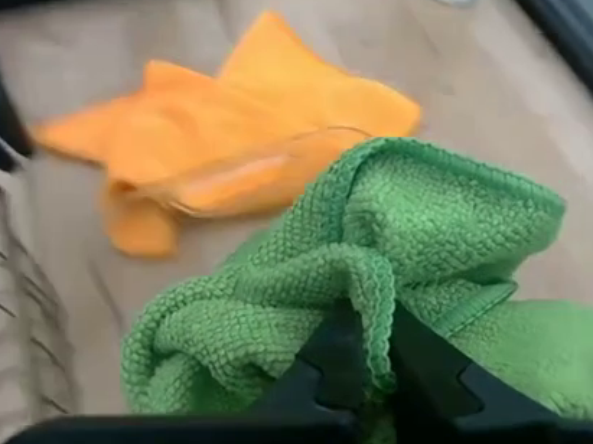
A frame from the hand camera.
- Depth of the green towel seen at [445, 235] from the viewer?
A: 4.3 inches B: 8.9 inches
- A
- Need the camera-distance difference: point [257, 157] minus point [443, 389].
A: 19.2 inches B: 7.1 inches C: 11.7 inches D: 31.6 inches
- C
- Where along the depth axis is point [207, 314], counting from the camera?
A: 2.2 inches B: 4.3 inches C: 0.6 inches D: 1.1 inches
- B
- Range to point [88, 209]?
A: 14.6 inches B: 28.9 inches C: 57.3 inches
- A
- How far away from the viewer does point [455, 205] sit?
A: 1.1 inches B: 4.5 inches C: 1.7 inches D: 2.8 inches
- B
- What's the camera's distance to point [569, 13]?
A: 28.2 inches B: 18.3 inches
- B
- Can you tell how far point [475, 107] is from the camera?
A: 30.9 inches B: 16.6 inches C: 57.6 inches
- B
